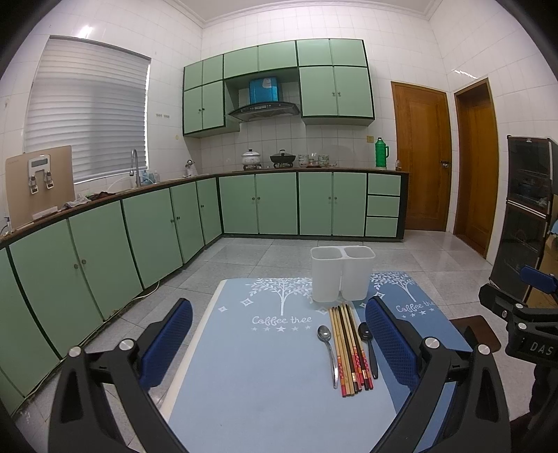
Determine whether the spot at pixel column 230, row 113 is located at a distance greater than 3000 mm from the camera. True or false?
false
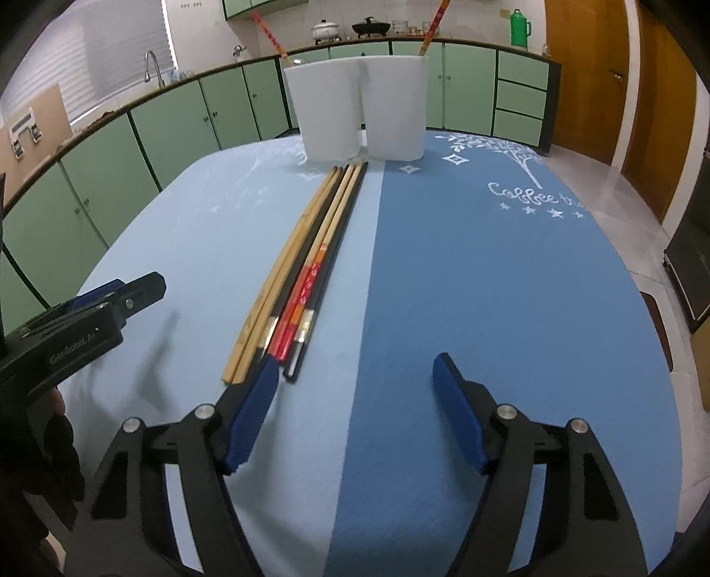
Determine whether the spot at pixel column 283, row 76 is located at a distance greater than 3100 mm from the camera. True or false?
false
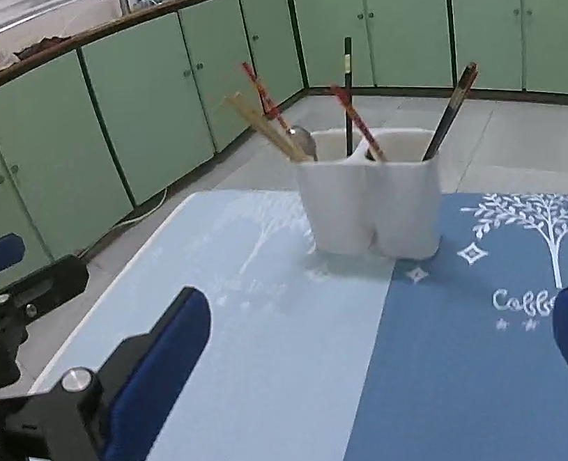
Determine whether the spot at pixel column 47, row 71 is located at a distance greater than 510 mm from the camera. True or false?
true
